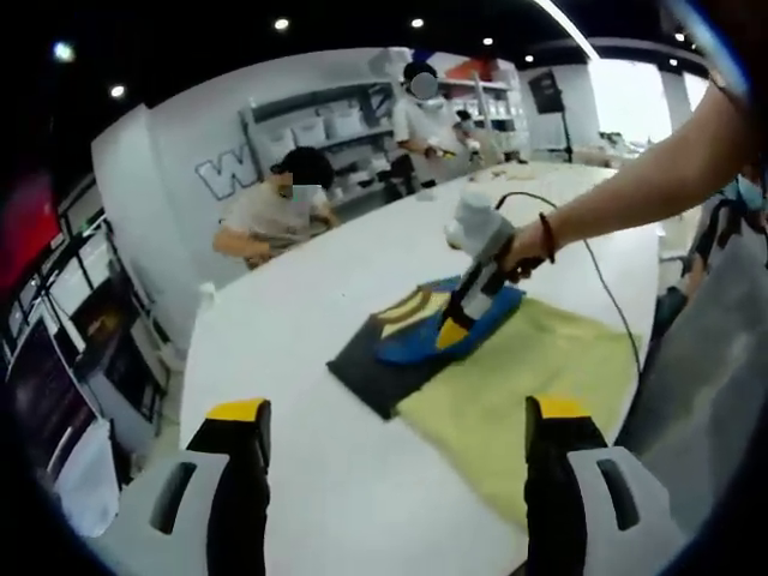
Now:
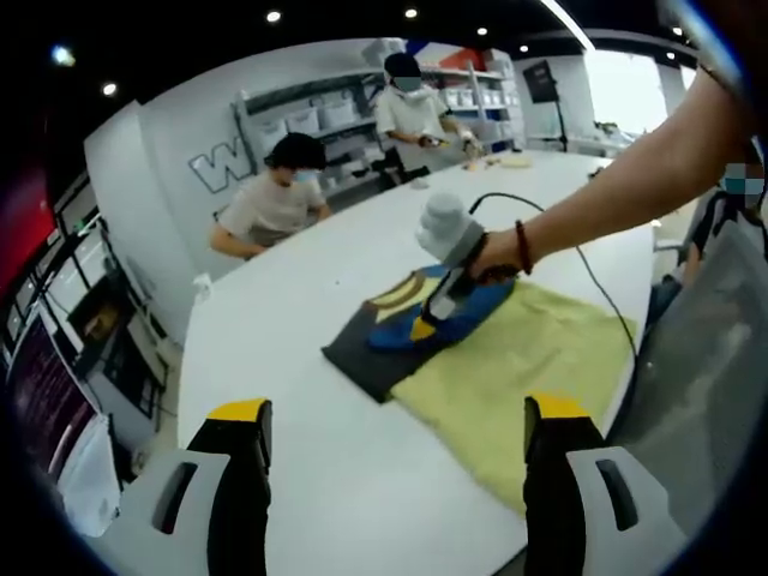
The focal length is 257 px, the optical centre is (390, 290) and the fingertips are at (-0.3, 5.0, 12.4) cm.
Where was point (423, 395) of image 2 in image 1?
[428, 412]
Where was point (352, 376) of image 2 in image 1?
[357, 391]
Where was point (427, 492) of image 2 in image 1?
[430, 508]
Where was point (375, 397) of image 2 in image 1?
[380, 414]
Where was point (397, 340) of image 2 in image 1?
[403, 354]
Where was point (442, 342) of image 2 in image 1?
[449, 357]
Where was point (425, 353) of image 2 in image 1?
[431, 368]
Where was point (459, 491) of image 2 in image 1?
[461, 507]
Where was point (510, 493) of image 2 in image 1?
[511, 508]
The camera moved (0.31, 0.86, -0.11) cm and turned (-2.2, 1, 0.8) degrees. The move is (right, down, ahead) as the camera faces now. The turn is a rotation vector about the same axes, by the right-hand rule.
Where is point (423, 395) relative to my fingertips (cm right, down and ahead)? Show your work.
Same point in image 1: (428, 412)
Lens distortion: small
Corrected for the turn = (428, 412) rotated by (2.2, -1, -0.8) degrees = (424, 399)
Disparity in y = 399 - 395 = 4 px, too small to triangulate
Depth by eye ~ 30.0 cm
Right of the camera ~ 4.1 cm
Down from the camera ~ 13.2 cm
From the fingertips = (right, down, depth) - fingertips = (4.1, 13.2, 30.0) - (-0.3, 5.0, 12.4) = (4.4, 8.2, 17.6) cm
Between the fingers? no
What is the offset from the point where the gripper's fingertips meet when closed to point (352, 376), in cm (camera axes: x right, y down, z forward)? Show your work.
Same point in image 1: (357, 391)
Lens distortion: small
Corrected for the turn = (357, 391) rotated by (2.2, -1, -0.8) degrees = (354, 380)
Disparity in y = 380 - 376 = 4 px, too small to triangulate
Depth by eye ~ 35.4 cm
Right of the camera ~ -5.5 cm
Down from the camera ~ 12.5 cm
From the fingertips = (right, down, depth) - fingertips = (-5.5, 12.5, 35.4) - (-0.3, 5.0, 12.4) = (-5.2, 7.5, 23.0) cm
Between the fingers? no
